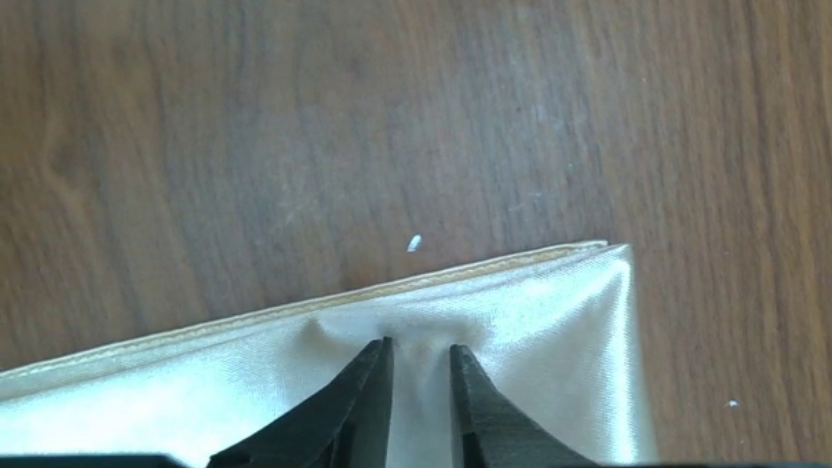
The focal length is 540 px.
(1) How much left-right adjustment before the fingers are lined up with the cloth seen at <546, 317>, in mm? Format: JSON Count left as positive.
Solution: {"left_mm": -37}
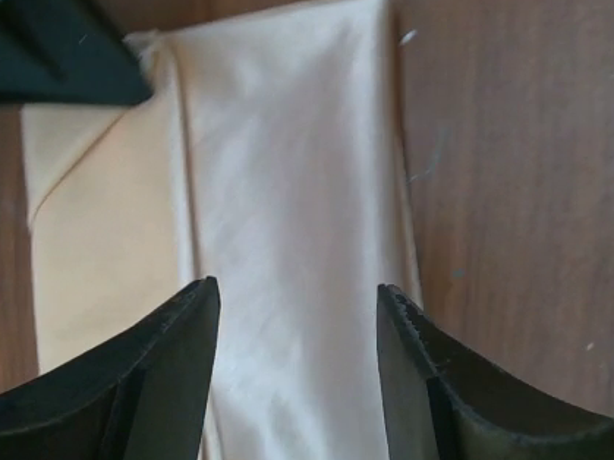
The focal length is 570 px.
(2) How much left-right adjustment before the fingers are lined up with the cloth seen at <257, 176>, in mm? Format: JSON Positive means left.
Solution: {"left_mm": 20}
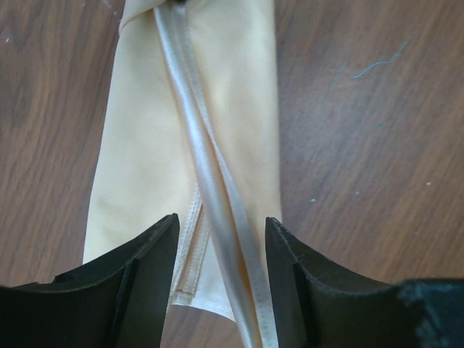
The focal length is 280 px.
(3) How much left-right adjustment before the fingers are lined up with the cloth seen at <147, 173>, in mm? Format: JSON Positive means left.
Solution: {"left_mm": 48}
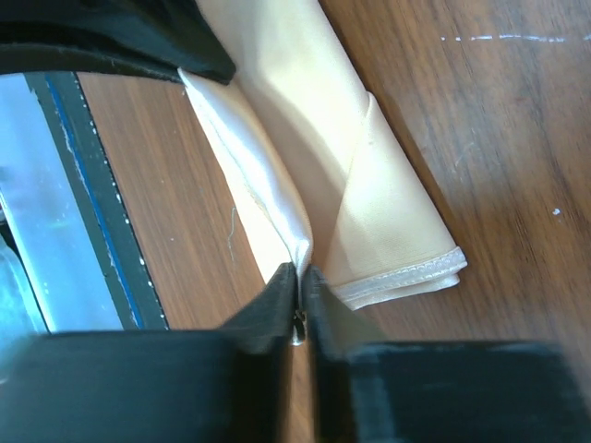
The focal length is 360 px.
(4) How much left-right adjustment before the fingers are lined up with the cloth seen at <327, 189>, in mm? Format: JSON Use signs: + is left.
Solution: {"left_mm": -13}
